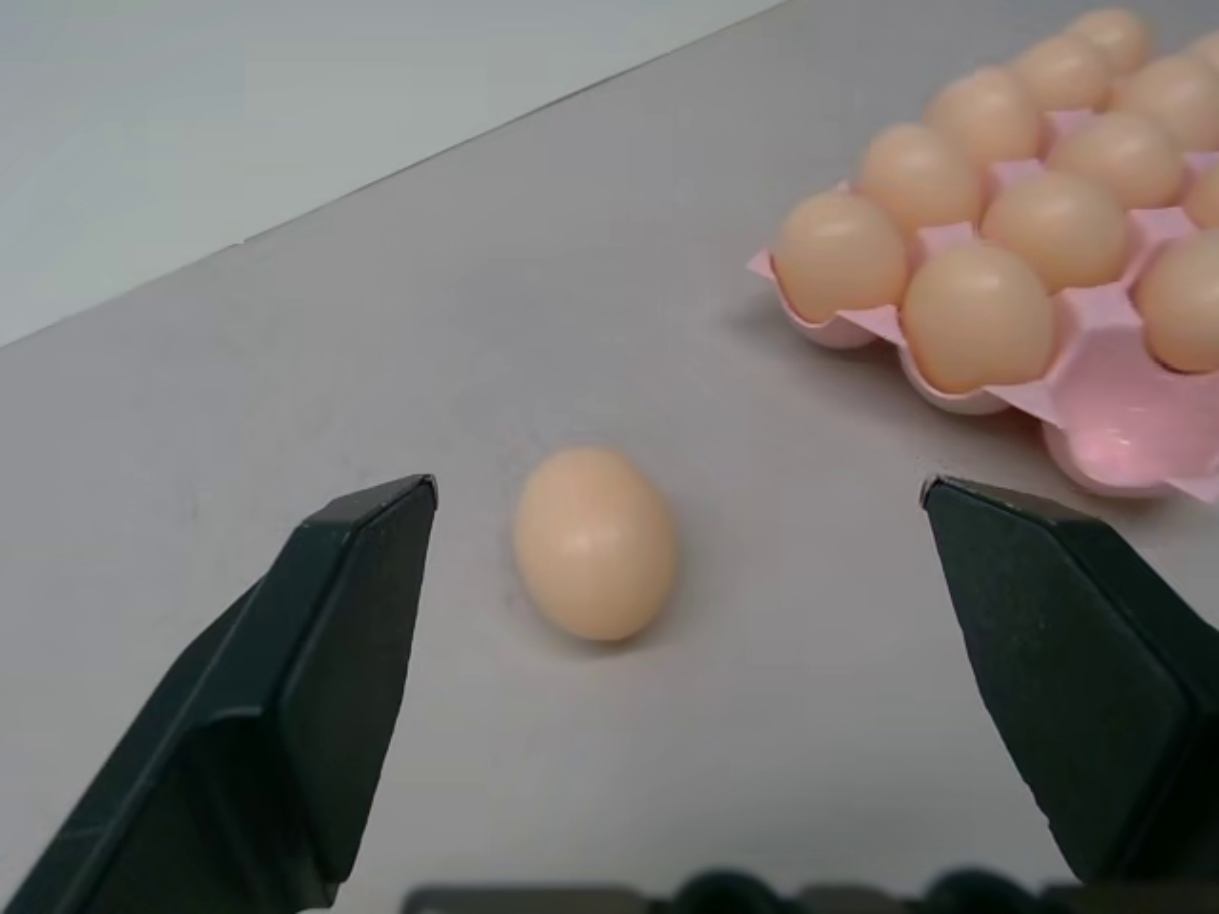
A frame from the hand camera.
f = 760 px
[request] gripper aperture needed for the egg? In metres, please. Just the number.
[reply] 0.037
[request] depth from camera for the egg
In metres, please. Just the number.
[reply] 0.162
